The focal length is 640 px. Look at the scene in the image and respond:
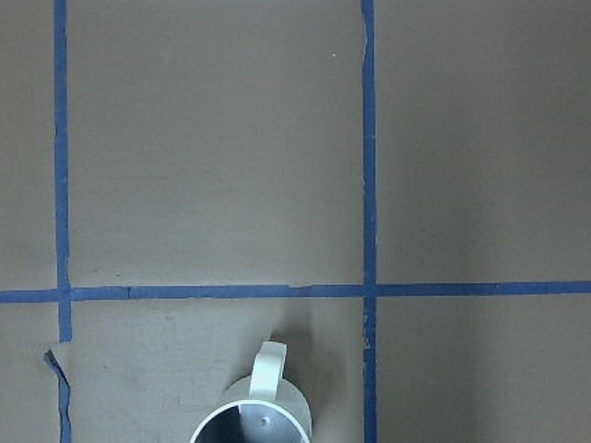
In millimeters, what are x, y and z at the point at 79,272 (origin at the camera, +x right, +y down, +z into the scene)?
(-168, 41, 513)

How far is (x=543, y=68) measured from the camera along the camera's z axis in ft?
1.655

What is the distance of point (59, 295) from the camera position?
1.682 feet

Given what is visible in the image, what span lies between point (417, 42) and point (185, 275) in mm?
259

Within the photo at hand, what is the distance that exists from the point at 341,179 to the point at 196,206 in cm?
11.5

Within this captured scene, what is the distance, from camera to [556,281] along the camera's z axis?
0.501 m

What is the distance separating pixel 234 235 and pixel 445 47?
22.2cm

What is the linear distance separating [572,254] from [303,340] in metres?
0.224

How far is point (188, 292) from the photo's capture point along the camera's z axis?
1.675ft

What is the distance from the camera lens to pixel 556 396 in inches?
19.67

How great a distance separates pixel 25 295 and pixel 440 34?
0.384 meters

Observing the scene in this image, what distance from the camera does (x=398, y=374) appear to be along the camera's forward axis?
0.504 m

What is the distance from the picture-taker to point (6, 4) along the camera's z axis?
1.697 ft

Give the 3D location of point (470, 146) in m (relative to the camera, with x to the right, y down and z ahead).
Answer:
(0.138, -0.059, 0.505)

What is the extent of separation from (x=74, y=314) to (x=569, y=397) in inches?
15.63

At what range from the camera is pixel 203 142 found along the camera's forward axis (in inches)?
20.13

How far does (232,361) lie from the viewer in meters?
0.509

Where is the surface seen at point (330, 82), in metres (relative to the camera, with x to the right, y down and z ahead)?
(0.027, -0.109, 0.509)
